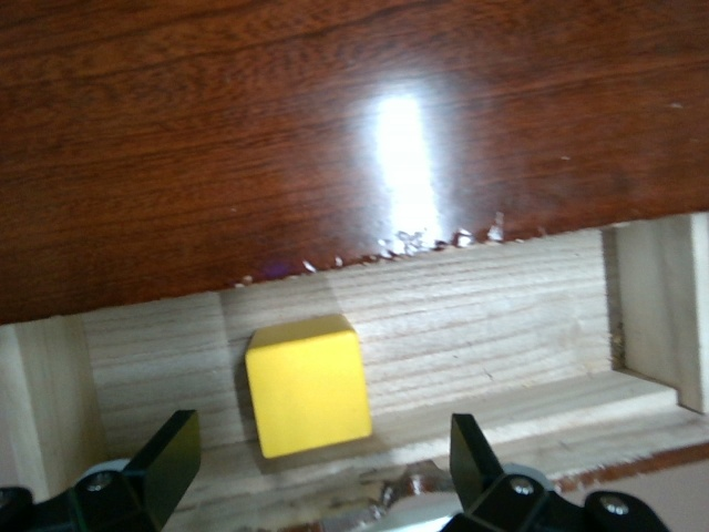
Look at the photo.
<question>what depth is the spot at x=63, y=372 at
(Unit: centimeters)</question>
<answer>The spot at x=63, y=372 sits about 19.6 centimeters away.</answer>
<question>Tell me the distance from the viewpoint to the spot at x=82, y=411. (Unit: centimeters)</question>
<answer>Approximately 20.6 centimeters.</answer>
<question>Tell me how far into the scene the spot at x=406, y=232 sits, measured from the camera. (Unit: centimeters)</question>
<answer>Estimated at 14.8 centimeters.</answer>
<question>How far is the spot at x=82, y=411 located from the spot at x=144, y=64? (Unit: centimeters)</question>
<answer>16.6 centimeters or so.</answer>
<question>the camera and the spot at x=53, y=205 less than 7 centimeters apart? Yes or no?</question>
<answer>no</answer>
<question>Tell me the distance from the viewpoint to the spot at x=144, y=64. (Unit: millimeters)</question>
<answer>That's 134 millimeters.</answer>
